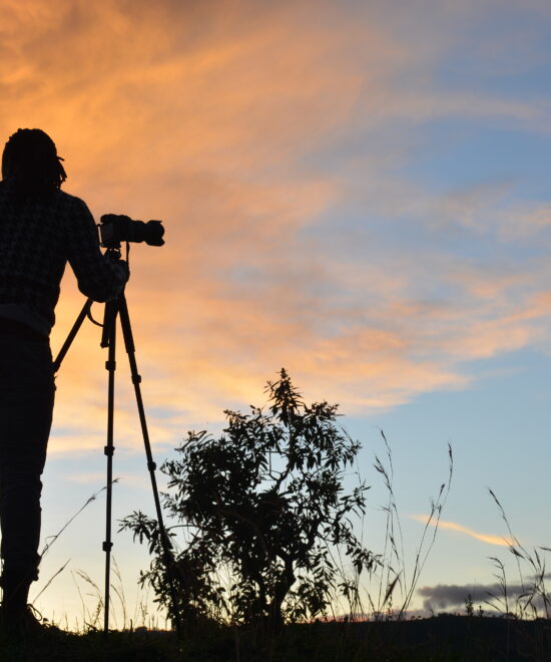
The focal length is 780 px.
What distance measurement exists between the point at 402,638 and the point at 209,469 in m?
11.7

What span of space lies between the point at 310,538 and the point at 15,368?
1167cm

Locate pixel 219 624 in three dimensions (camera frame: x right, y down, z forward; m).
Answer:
(-0.36, 1.90, 5.07)

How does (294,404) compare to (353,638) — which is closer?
(353,638)

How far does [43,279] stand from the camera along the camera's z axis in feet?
15.9

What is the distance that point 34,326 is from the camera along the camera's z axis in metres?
4.75

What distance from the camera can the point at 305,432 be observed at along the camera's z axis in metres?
16.0

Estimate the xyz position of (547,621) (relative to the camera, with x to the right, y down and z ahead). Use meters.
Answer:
(1.64, 1.74, 4.70)

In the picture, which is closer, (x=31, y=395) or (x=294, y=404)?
(x=31, y=395)

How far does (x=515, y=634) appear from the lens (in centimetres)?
443

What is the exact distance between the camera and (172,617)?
5320mm

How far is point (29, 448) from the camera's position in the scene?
4723mm

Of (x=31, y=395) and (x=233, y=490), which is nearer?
(x=31, y=395)

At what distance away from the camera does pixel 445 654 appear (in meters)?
5.05

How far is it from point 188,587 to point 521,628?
6.41 feet

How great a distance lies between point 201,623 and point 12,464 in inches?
62.1

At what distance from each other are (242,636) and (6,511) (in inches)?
63.7

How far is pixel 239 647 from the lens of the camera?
4629mm

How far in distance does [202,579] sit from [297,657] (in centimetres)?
115

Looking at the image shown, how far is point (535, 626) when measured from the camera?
462 cm

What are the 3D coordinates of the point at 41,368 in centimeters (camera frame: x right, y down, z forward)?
(-144, 23, 481)
